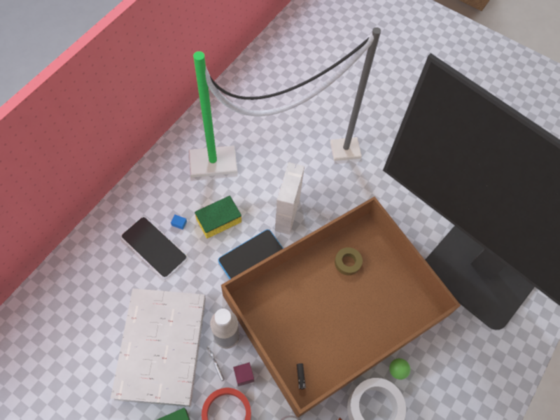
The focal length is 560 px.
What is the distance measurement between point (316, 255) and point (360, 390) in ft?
1.034

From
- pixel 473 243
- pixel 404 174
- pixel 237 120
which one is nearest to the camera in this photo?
pixel 404 174

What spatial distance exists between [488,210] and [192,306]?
630 mm

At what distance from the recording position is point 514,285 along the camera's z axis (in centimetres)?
125.9

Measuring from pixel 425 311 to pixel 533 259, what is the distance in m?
0.257

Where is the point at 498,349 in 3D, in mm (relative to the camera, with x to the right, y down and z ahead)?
(467, 299, 1204)

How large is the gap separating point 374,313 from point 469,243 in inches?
11.25

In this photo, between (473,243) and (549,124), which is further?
(549,124)

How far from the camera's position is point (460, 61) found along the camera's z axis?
1.556 m

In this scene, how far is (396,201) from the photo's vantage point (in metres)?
1.353

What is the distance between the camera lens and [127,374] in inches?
44.26

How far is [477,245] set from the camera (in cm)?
129.9

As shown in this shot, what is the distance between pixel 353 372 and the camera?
1168mm

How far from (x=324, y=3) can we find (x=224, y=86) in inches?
16.40

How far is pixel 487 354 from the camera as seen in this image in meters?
1.198

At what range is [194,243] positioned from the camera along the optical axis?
50.66 inches

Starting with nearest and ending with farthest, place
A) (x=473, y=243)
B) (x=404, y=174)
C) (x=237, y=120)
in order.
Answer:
1. (x=404, y=174)
2. (x=473, y=243)
3. (x=237, y=120)

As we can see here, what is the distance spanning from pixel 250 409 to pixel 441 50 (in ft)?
3.567

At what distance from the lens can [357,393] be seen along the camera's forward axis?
3.630 feet

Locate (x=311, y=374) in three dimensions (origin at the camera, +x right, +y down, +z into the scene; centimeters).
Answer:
(6.6, 34.0, 116.4)

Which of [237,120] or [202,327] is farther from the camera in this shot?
[237,120]

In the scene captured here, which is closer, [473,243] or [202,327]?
[202,327]

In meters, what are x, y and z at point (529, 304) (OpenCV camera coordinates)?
(0.556, 0.210, 1.252)
